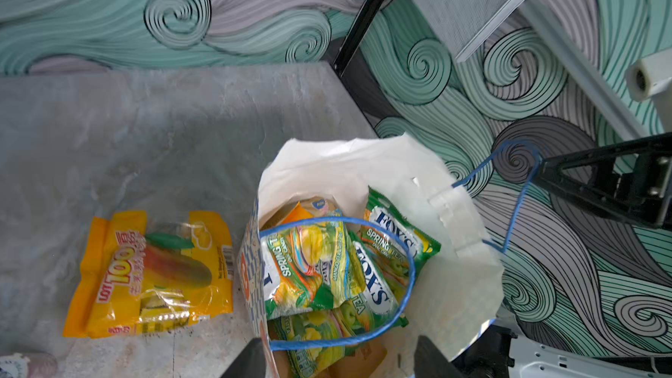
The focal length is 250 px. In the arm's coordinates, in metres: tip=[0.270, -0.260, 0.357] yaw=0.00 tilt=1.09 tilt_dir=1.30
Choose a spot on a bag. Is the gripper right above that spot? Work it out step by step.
Bag: at (457, 296)
Going straight down, the gripper lands at: (225, 367)
Offset right in the image ≈ 0.243 m
Offset up in the image ≈ 0.069 m
Image right, in the arm's axes = (cos(yaw), sin(yaw)) = (cos(0.00), sin(0.00)) = (1.000, 0.000)
Image up, in the arm's axes = (-sin(yaw), cos(yaw)) = (0.000, 1.000)
Move = offset right × image right + offset up × image up = 0.243 × (1.000, 0.000) + 0.069 × (0.000, 1.000) = (0.243, 0.069) m
New position = tip + move = (0.270, -0.260) + (0.243, 0.069) = (0.513, -0.191) m
Distance to move = √(0.243² + 0.069²) = 0.253 m
Lined up (within 0.02 m)? 0.253 ≥ 0.02, so no
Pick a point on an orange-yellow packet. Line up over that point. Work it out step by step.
Orange-yellow packet: at (147, 288)
Going straight down, the gripper lands at: (225, 367)
Offset right in the image ≈ -0.110 m
Offset up in the image ≈ 0.072 m
Image right, in the arm's axes = (cos(yaw), sin(yaw)) = (cos(0.00), sin(0.00)) = (1.000, 0.000)
Image up, in the arm's axes = (-sin(yaw), cos(yaw)) = (0.000, 1.000)
Move = offset right × image right + offset up × image up = -0.110 × (1.000, 0.000) + 0.072 × (0.000, 1.000) = (-0.110, 0.072) m
New position = tip + move = (0.270, -0.260) + (-0.110, 0.072) = (0.160, -0.188) m
Distance to move = √((-0.110)² + 0.072²) = 0.131 m
Lined up already (within 0.02 m)? 0.131 ≥ 0.02, so no
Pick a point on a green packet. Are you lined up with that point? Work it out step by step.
Green packet: at (381, 213)
Going straight down, the gripper lands at: (225, 367)
Offset right in the image ≈ 0.174 m
Offset up in the image ≈ 0.193 m
Image right, in the arm's axes = (cos(yaw), sin(yaw)) = (cos(0.00), sin(0.00)) = (1.000, 0.000)
Image up, in the arm's axes = (-sin(yaw), cos(yaw)) = (0.000, 1.000)
Move = offset right × image right + offset up × image up = 0.174 × (1.000, 0.000) + 0.193 × (0.000, 1.000) = (0.174, 0.193) m
New position = tip + move = (0.270, -0.260) + (0.174, 0.193) = (0.444, -0.067) m
Distance to move = √(0.174² + 0.193²) = 0.260 m
Lined up (within 0.02 m)? 0.260 ≥ 0.02, so no
